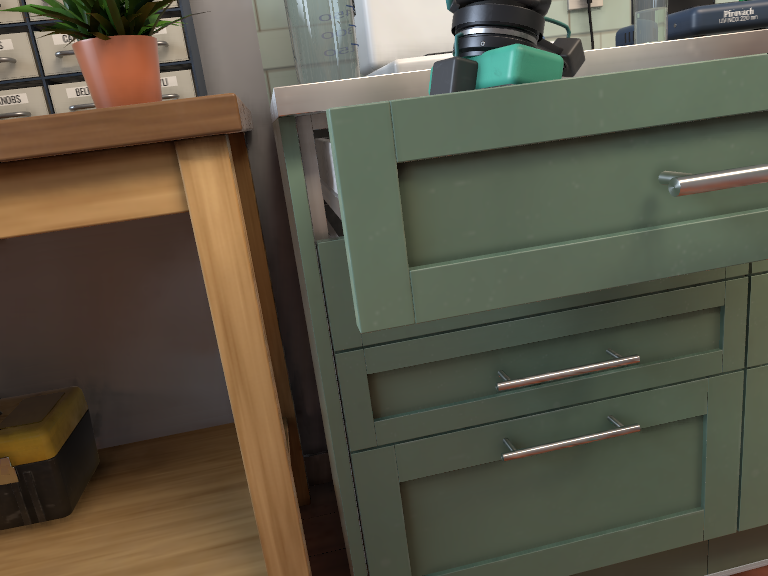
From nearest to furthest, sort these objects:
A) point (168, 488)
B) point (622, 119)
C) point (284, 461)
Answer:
1. point (622, 119)
2. point (284, 461)
3. point (168, 488)

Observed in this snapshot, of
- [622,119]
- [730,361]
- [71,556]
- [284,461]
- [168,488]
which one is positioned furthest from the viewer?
[168,488]

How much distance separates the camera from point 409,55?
94.2 centimetres

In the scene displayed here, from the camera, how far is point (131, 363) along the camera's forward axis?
1.353 metres

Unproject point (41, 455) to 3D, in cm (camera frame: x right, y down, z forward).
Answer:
(-59.7, 29.2, 104.5)

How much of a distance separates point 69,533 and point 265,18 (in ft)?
3.416

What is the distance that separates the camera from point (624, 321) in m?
0.832

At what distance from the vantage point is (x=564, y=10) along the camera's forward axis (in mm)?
1334

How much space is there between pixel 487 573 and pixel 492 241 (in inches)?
26.86

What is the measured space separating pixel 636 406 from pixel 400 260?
2.082 feet

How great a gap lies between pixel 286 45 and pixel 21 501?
1.001 meters

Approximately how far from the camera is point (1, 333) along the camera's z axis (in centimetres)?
128.5

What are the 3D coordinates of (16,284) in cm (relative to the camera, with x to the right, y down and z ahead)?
(-77.6, -0.7, 126.6)

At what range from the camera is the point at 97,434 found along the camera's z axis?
1.380 meters

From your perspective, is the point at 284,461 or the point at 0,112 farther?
the point at 0,112

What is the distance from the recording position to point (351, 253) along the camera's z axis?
37.5 cm

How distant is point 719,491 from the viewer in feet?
3.092

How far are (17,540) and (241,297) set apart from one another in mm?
719

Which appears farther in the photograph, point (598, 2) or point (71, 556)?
point (598, 2)

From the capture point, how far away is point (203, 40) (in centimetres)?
121.5

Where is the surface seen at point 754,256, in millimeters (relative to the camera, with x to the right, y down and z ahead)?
(267, -23, 432)

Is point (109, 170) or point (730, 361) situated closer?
point (109, 170)

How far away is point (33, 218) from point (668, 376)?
2.782 feet
